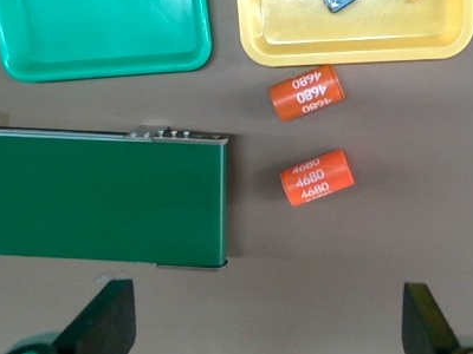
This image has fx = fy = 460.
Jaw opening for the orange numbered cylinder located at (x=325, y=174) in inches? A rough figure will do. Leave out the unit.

2

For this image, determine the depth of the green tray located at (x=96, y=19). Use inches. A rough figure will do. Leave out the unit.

22

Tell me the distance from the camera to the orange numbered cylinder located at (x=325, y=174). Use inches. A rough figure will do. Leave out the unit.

22

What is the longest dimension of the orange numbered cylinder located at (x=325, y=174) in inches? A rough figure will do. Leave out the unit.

3

